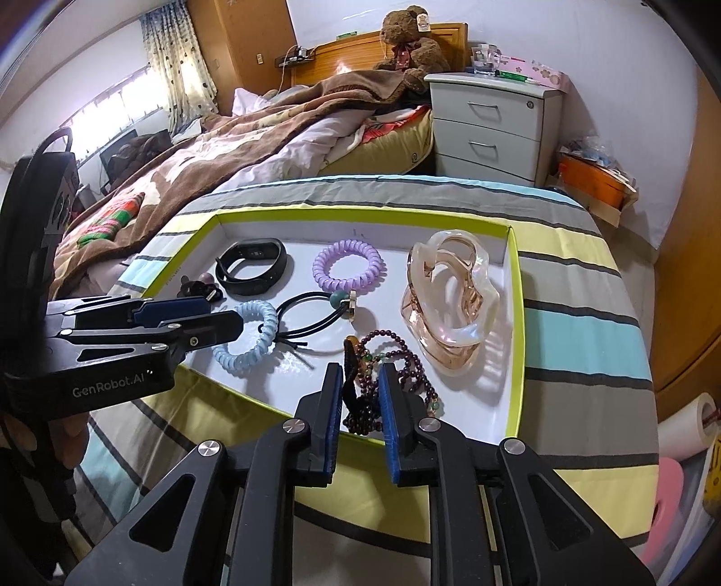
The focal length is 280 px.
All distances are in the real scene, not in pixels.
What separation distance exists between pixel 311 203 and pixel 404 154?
69.9 cm

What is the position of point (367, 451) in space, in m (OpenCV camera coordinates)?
(0.004, 0.074, 0.124)

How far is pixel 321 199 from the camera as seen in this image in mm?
289

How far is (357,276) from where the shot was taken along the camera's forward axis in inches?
7.85

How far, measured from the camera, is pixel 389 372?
104mm

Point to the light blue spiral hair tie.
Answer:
(252, 338)

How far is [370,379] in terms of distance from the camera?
11.8cm

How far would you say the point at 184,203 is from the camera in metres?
0.520

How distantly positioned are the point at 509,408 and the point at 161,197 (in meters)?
0.991

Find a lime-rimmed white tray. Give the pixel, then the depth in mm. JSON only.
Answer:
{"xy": [515, 315], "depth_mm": 128}

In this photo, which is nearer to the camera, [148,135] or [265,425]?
[265,425]

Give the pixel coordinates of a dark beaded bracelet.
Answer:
(396, 361)

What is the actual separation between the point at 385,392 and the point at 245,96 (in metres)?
2.163

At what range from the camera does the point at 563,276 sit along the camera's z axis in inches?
6.64

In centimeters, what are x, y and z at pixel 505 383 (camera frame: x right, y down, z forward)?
(7.3, 4.0, 12.0)

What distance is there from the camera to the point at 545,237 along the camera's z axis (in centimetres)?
19.8

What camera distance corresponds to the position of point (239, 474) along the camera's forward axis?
6.1 cm

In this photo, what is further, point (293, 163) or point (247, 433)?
point (293, 163)

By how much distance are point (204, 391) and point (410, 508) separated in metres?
0.144

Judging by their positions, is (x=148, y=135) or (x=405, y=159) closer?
(x=405, y=159)
